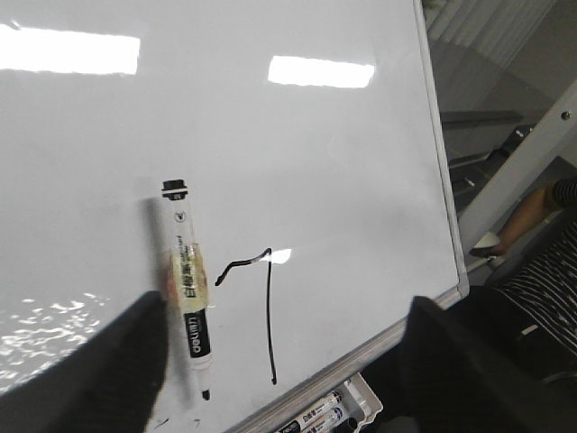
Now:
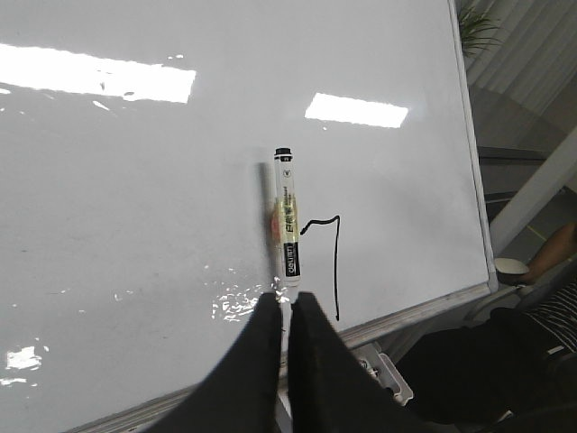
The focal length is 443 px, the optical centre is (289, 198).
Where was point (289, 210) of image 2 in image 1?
[188, 268]
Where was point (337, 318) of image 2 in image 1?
[274, 382]
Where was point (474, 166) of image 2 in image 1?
[439, 149]
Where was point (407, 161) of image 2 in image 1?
[359, 162]
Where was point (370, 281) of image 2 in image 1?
[316, 322]
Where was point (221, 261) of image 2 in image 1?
hidden
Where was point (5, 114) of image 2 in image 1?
out of view
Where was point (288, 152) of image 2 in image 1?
[182, 186]
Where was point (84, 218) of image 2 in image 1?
out of view
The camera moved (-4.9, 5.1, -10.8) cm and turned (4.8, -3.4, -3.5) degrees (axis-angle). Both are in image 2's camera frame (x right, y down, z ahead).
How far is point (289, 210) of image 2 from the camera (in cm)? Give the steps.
In image 1: (188, 268)
Lens distortion: small
With the camera's turn undone = (188, 268) rotated by (-4.8, 3.4, 3.5) degrees = (209, 300)
Parallax in y = 300 − 210 = 90 px
Pixels from centre = 300 − 198 = 102 px
Depth = (focal length × move down − pixels from centre × move ahead) ÷ parallax = (443 × 5.1 − 102 × (-10.8)) ÷ 90 = (2259.3 − (-1101.6)) ÷ 90 = 3360.9 ÷ 90 = 37.3 cm
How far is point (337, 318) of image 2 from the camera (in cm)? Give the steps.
In image 1: (274, 382)
Lens distortion: small
With the camera's turn undone = (274, 382) rotated by (-4.8, 3.4, 3.5) degrees = (287, 426)
Parallax in y = 426 − 318 = 108 px
Pixels from centre = 426 − 198 = 228 px
Depth = (focal length × move down − pixels from centre × move ahead) ÷ parallax = (443 × 5.1 − 228 × (-10.8)) ÷ 108 = (2259.3 − (-2462.4)) ÷ 108 = 4721.7 ÷ 108 = 43.7 cm
